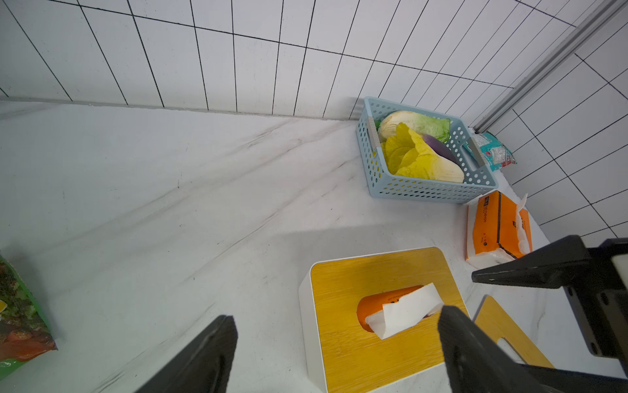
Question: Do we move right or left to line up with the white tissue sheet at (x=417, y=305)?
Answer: right

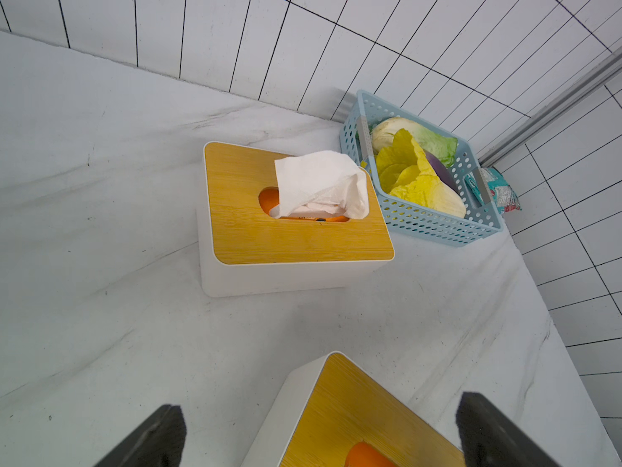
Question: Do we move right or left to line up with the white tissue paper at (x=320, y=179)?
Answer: right

